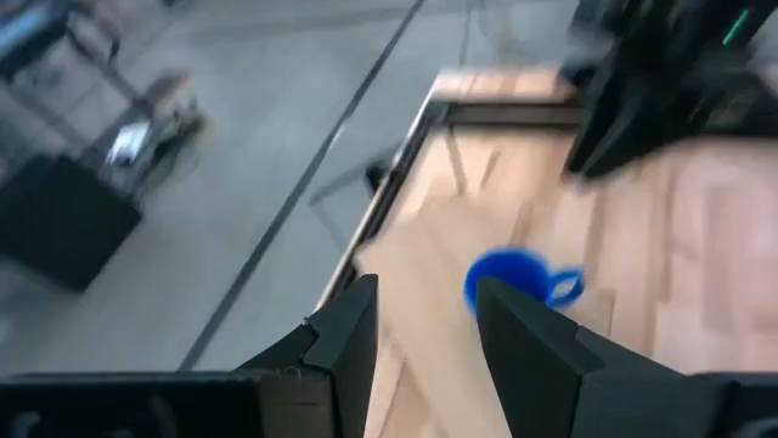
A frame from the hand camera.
What is the depth gap between the gripper fingertips and the blue mug, along the approach direction only? approx. 28.9 cm
left or right of the gripper, the blue mug? right
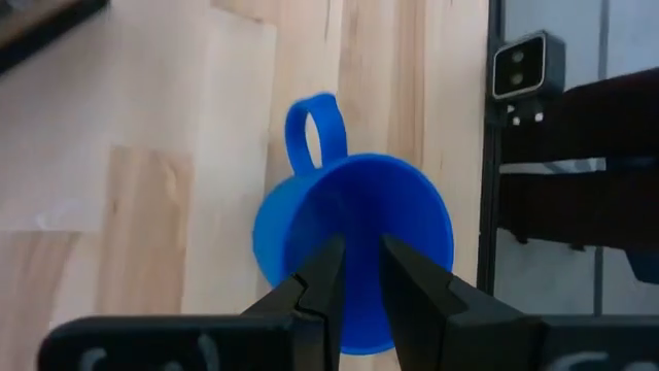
What is the depth gap between the gripper fingertips and the handle, along the approach direction only? approx. 6.0 cm
left or right of the gripper, the handle? left
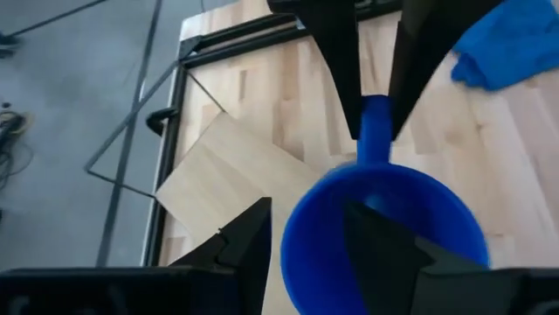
What is the depth gap between the gripper fingertips and the blue mug, along the approach direction only? approx. 3.0 cm
left or right of the gripper, the blue mug? right
